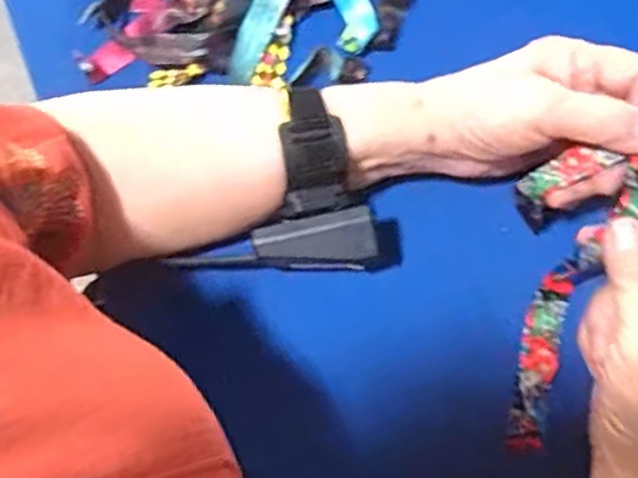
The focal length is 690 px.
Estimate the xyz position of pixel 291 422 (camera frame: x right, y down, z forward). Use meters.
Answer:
(-0.015, 0.109, 0.433)

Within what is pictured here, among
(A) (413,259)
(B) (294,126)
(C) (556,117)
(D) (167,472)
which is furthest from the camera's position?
(A) (413,259)

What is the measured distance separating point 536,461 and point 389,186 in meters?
0.17

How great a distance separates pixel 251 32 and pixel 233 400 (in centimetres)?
23.7

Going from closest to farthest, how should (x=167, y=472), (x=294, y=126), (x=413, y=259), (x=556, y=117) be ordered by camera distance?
(x=167, y=472) → (x=556, y=117) → (x=294, y=126) → (x=413, y=259)

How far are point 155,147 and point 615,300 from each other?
26.1 cm

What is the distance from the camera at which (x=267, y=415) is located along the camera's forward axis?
0.44 m

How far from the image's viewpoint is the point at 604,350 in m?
0.34

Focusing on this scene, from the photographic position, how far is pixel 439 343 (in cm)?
41.3

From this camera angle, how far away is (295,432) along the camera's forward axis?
0.43 metres

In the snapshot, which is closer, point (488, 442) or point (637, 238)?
point (637, 238)

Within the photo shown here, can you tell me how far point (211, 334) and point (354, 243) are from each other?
116 mm

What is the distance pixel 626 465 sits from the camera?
32.1 centimetres

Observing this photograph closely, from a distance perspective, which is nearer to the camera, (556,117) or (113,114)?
(556,117)

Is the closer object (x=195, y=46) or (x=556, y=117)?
(x=556, y=117)

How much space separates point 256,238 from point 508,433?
0.578 ft

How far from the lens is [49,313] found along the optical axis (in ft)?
0.91

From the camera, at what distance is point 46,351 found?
262 millimetres

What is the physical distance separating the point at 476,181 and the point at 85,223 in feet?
0.74

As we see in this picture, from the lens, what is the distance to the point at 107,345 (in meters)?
0.28

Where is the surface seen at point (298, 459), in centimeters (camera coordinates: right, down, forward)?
(-1.0, 12.9, 42.8)

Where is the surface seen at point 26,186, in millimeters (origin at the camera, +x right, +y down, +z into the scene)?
(-140, -27, 341)

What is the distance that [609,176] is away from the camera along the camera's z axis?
1.146 ft
